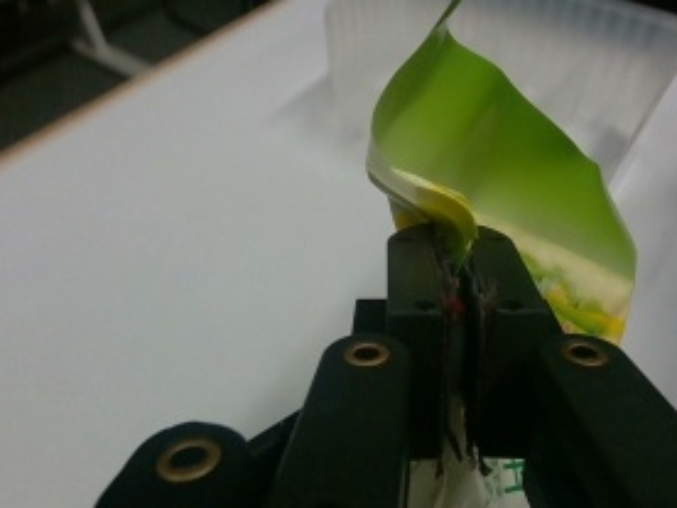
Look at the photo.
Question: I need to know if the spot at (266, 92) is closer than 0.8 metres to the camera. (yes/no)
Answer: yes

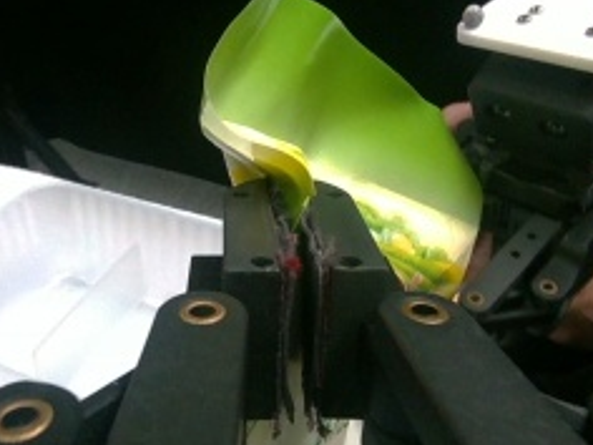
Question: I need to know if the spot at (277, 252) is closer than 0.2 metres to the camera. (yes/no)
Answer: yes

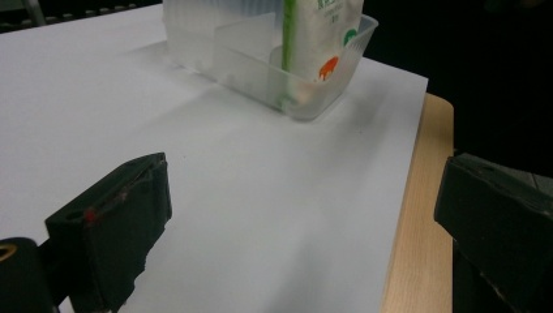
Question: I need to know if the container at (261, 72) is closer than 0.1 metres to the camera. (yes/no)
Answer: no

